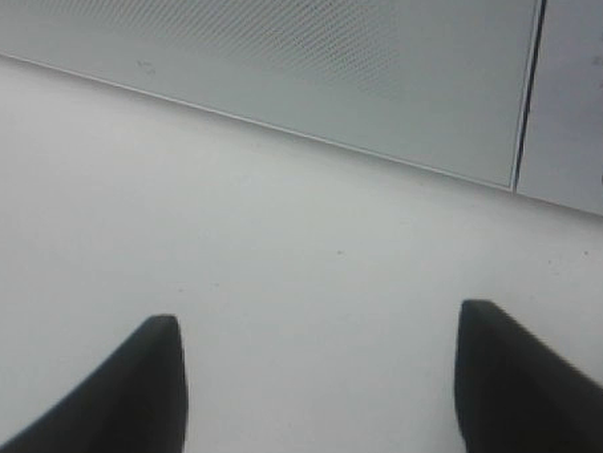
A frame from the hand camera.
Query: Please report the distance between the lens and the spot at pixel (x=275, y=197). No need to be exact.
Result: Roughly 31cm.
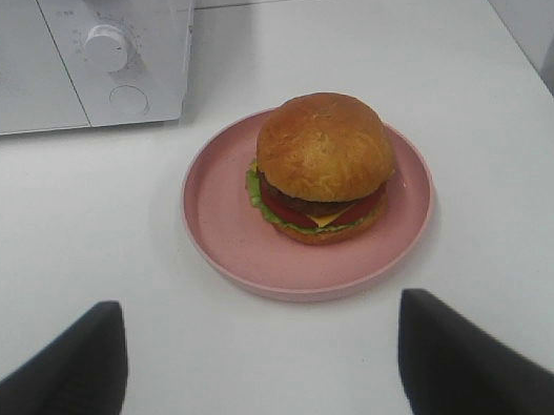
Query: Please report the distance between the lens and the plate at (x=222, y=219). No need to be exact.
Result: Roughly 45cm.
